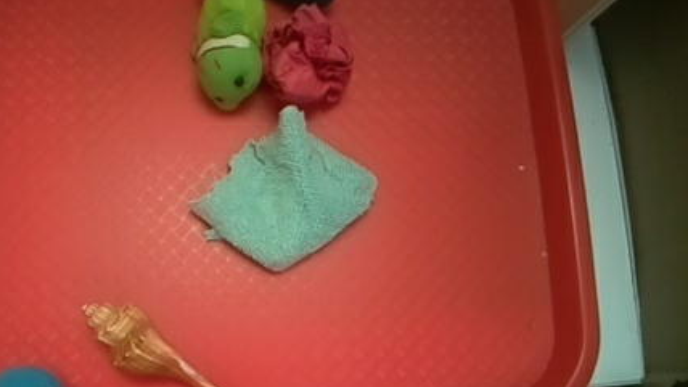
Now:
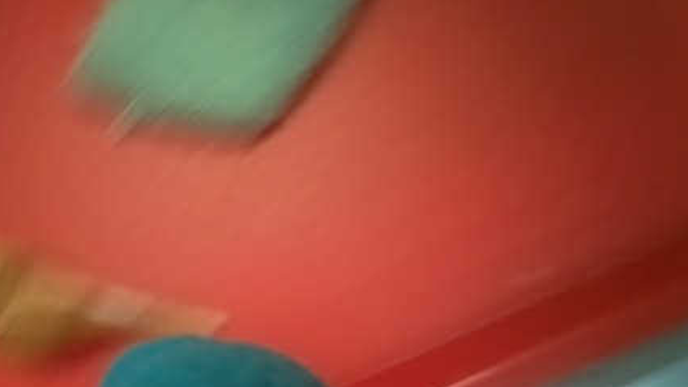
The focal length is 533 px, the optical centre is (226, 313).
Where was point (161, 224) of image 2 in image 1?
[200, 300]
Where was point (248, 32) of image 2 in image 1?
[284, 224]
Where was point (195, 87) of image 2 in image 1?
[246, 240]
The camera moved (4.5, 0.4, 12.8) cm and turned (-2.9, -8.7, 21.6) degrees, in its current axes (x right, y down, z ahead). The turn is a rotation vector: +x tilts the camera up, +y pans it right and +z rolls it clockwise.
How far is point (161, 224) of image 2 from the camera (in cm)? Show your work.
In image 1: (200, 300)
Lens distortion: small
Corrected for the turn = (200, 300) rotated by (2.9, 8.7, -21.6) degrees = (271, 269)
Parallax in x = 271 − 161 = 110 px
Pixels from centre = 271 − 226 = 45 px
Depth = (focal length × move right − pixels from centre × move ahead) / parallax = (533 × 4.5 − 45 × 12.8) / 110 = (2398.5 − 576) / 110 = 1822.5 / 110 = 16.6 cm
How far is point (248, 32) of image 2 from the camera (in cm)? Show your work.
In image 1: (284, 224)
Lens distortion: small
Corrected for the turn = (284, 224) rotated by (2.9, 8.7, -21.6) degrees = (323, 163)
Parallax in y = 163 − 32 = 131 px
Pixels from centre = 163 − 313 = -150 px
Depth = (focal length × move down − pixels from centre × move ahead) / parallax = (533 × 0.4 − (-150) × 12.8) / 131 = (213.2 − (-1920)) / 131 = 2133.2 / 131 = 16.3 cm
